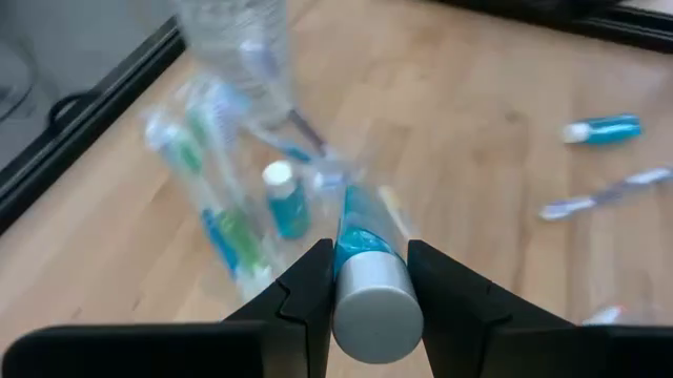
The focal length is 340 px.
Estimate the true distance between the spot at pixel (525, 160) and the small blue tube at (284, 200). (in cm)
28cm
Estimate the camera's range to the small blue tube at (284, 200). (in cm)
27cm
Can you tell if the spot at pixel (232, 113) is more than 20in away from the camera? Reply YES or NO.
NO
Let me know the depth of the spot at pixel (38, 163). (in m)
0.35m
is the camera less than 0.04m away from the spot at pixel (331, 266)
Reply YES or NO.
NO
